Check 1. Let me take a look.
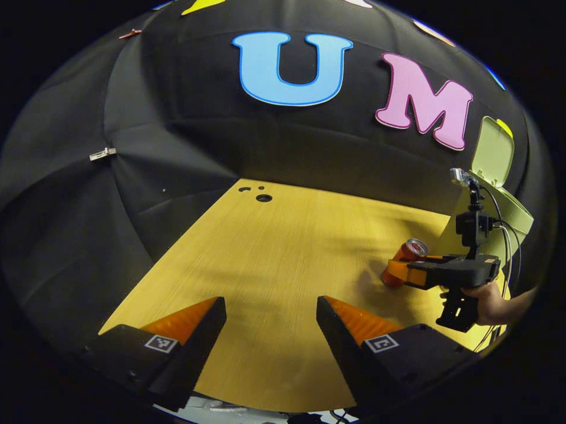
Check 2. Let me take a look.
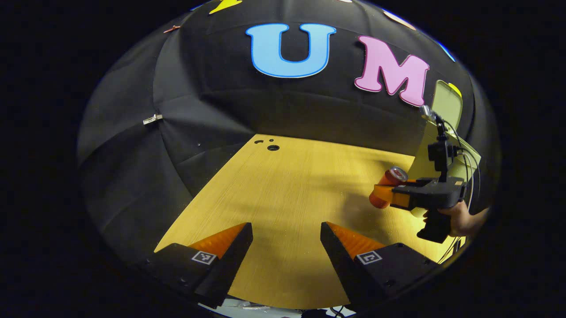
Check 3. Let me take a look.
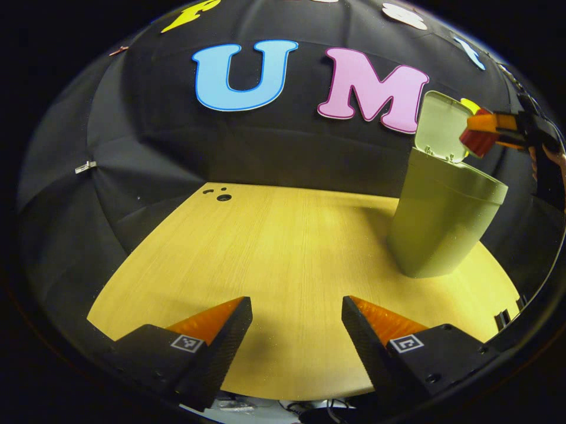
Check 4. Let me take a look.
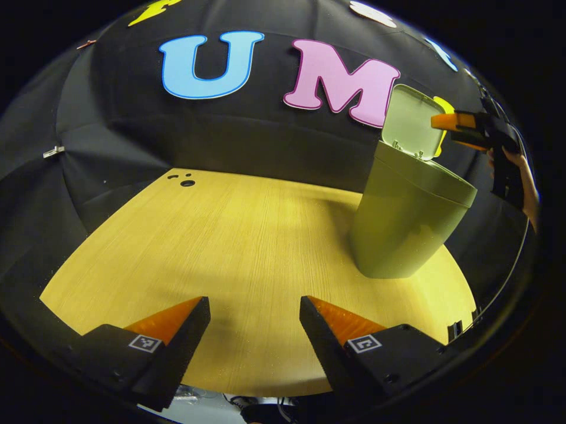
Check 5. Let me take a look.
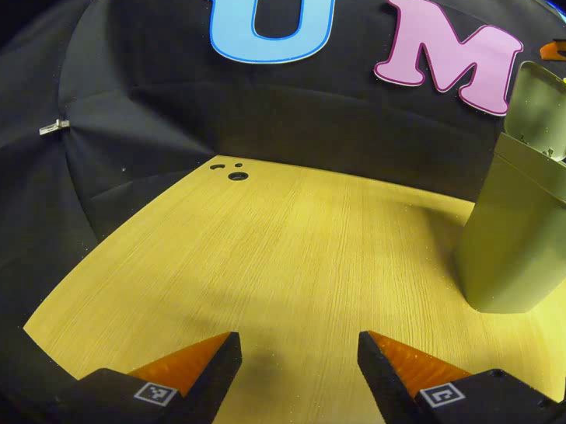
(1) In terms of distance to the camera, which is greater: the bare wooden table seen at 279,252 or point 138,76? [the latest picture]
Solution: point 138,76
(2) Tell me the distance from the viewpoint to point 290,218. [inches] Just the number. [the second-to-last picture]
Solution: 20.7
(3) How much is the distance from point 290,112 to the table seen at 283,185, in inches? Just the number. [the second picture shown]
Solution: 14.1
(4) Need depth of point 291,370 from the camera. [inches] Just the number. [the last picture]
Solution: 8.9
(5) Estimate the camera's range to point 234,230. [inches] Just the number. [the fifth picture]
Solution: 17.9
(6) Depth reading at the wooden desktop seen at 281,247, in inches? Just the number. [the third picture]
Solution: 17.1
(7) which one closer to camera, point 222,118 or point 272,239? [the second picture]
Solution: point 272,239
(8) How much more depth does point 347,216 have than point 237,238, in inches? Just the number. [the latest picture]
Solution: 3.5
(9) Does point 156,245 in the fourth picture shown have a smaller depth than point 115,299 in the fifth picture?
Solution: No
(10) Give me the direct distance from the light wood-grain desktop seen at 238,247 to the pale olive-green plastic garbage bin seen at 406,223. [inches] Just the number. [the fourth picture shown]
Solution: 13.1
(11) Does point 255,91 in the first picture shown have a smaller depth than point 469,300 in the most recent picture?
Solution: No
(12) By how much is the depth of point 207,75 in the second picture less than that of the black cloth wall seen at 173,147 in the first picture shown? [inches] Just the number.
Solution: 4.0
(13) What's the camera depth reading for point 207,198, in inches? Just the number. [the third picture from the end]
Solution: 25.6
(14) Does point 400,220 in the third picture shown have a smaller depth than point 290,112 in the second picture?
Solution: Yes
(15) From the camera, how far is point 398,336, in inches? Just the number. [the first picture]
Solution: 2.6
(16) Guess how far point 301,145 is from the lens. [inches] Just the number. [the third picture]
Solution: 22.9
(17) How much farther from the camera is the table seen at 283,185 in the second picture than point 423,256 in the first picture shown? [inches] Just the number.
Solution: 5.8
